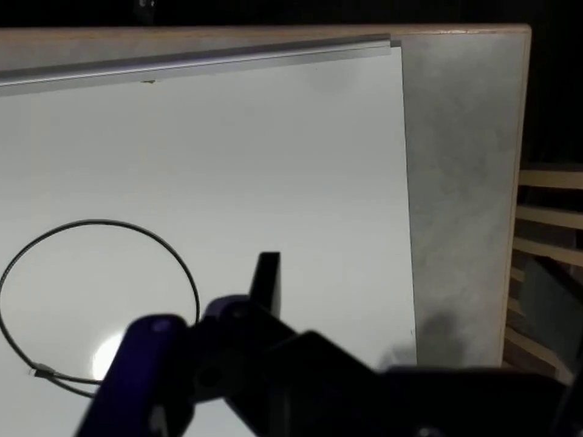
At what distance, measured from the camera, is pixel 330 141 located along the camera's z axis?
53.9 centimetres

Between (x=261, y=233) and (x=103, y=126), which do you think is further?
(x=261, y=233)

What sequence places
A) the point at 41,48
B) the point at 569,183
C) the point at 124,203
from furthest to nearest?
the point at 569,183, the point at 124,203, the point at 41,48

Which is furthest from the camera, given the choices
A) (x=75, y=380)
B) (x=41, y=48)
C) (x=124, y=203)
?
(x=75, y=380)

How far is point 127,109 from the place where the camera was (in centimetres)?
49.1

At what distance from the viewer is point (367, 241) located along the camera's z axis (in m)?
0.591

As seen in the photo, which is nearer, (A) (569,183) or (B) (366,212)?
(B) (366,212)

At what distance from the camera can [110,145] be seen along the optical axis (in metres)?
0.499

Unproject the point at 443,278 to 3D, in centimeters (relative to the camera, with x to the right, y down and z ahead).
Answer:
(22.1, 8.8, 63.4)

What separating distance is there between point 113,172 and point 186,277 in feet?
0.491

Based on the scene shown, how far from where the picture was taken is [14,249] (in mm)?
517

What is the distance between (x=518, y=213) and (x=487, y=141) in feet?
0.989

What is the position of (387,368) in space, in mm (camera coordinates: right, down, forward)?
(144, 225, 656)

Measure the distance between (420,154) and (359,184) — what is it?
3.55 inches

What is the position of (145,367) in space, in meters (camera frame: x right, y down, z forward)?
(-0.030, 0.031, 0.095)

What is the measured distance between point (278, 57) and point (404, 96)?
0.165 meters

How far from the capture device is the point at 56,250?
1.725 feet

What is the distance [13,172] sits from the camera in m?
0.492

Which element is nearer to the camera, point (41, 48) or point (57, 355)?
point (41, 48)

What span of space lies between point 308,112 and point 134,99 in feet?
0.625

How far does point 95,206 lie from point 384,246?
35.8cm

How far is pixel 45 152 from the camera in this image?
0.491 metres

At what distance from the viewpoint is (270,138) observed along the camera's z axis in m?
0.526
